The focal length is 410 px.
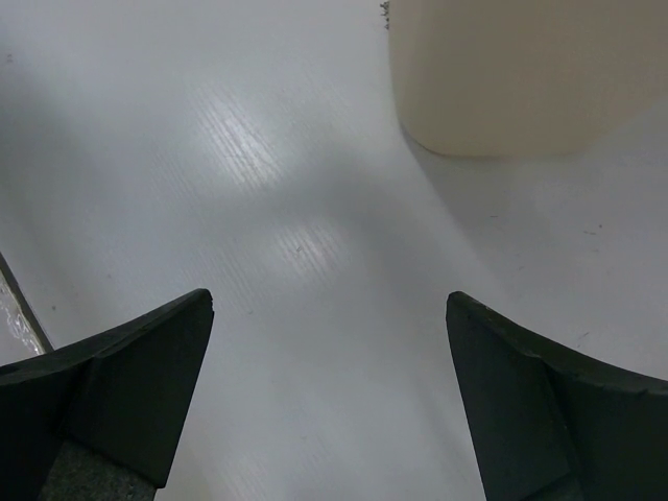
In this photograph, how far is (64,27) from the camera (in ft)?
1.18

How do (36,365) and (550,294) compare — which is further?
(550,294)

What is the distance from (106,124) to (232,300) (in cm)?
18.6

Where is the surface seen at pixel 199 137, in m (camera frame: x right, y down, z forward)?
(-0.120, -0.093, 0.342)

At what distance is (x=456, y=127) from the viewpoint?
0.31 m

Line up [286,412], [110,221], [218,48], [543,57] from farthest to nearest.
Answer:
[218,48] → [110,221] → [286,412] → [543,57]

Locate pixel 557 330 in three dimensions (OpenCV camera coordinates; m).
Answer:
(0.167, 0.065, 0.318)

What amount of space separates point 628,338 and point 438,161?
0.20m

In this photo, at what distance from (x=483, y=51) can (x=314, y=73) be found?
174 mm

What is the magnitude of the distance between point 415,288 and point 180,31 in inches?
12.01

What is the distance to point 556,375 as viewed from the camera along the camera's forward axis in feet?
0.25

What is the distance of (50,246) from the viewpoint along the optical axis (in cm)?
32.2

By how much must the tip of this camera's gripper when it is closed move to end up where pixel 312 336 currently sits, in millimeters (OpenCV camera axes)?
(-18, 49, 164)

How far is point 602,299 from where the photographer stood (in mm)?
323

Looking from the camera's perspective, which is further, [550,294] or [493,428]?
[550,294]

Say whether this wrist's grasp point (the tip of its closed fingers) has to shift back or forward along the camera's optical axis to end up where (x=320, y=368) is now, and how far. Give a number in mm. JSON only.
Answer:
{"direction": "forward", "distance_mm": 159}

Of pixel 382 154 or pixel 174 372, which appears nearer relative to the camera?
pixel 174 372

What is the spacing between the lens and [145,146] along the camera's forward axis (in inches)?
13.37

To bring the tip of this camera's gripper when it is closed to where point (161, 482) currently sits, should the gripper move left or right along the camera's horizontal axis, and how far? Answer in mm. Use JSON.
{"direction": "left", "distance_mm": 44}

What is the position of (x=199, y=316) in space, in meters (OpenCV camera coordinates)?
(-0.048, 0.023, 0.138)

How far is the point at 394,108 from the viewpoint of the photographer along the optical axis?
1.153 ft

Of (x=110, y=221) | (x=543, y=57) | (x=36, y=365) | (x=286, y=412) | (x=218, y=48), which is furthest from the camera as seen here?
(x=218, y=48)

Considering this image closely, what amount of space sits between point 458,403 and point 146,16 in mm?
422

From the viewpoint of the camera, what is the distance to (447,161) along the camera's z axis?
343mm

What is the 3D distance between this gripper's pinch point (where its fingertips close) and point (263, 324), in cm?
17.8

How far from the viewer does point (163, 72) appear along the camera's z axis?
13.92 inches

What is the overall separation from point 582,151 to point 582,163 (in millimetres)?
10
